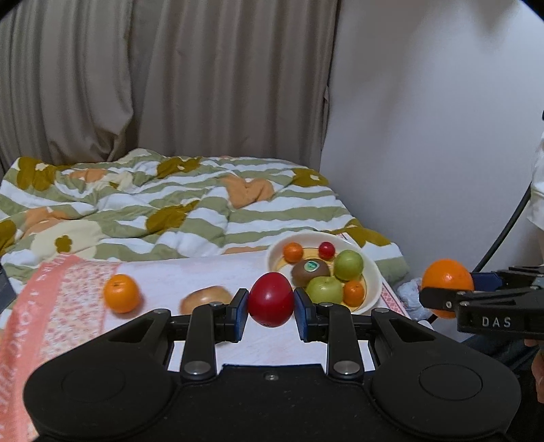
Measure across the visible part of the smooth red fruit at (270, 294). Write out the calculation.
Physical size ≈ 3.2 cm
Edge pixels: (270, 272), (270, 327)
Apparent size = 327 - 272 = 55 px
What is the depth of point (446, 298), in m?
0.161
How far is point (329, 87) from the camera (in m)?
1.259
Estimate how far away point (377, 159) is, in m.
1.014
